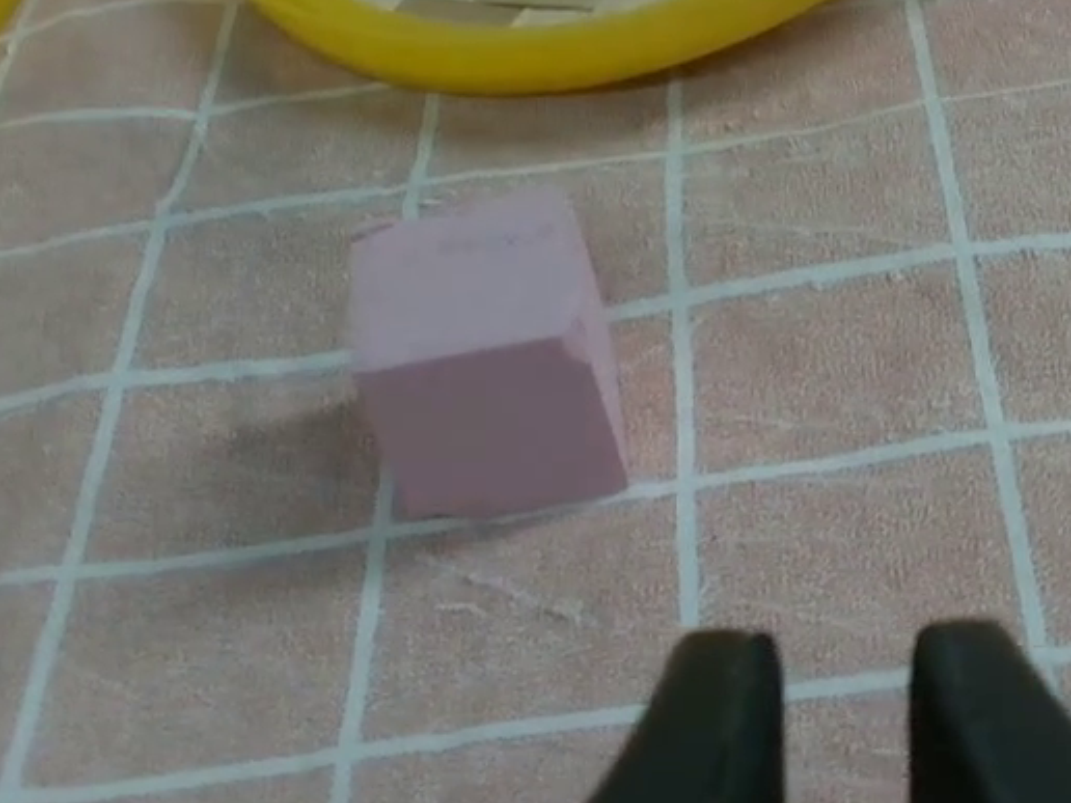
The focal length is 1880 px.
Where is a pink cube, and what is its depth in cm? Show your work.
Pixel: (482, 364)
Endpoints: (446, 212), (521, 512)
Size in the image = sqrt((521 - 446)^2 + (512 - 212)^2) = 309 px
Actual size: about 4.7 cm
Distance from the camera = focal length * actual size / size in the image = 1880 * 4.7 / 309 = 28.6 cm
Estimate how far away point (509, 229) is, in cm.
28.2
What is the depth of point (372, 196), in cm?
34.7
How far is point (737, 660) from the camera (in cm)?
10.8
